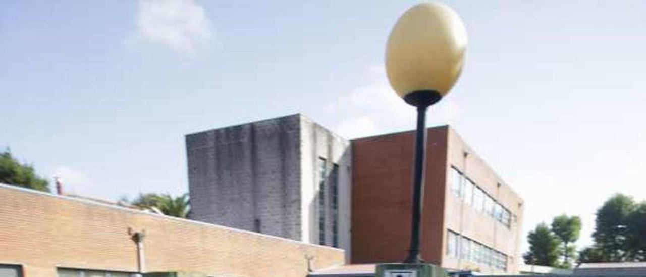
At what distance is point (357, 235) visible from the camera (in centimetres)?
2788

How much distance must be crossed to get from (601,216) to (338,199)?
39.7 m

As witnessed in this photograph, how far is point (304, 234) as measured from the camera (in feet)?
76.3

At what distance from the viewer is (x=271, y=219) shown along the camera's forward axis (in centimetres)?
2384

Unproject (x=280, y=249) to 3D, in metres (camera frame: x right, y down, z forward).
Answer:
(-1.64, 4.31, 18.86)

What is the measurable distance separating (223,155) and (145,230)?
474 inches

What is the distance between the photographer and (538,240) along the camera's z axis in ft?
187

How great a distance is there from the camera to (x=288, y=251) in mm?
19203

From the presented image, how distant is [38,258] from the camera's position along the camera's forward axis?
10680 mm

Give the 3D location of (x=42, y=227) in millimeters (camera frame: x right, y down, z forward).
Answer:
(-6309, 2005, 10922)

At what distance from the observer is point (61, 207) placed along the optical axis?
37.5 feet

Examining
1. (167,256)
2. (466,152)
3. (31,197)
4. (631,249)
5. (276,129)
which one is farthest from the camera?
(631,249)

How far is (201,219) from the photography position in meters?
25.8

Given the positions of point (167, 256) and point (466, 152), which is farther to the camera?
point (466, 152)

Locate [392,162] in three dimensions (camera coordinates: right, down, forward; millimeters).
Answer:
(3943, 1352, 27375)

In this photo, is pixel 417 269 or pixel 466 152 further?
pixel 466 152

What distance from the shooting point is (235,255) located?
16.6m

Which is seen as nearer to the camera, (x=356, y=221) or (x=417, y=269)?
(x=417, y=269)

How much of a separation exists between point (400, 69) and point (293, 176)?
2086 cm

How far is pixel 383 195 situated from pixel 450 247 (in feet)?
15.0

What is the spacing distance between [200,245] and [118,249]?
3.08 meters

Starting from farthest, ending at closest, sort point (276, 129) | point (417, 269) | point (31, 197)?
1. point (276, 129)
2. point (31, 197)
3. point (417, 269)

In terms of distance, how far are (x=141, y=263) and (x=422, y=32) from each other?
12169 mm
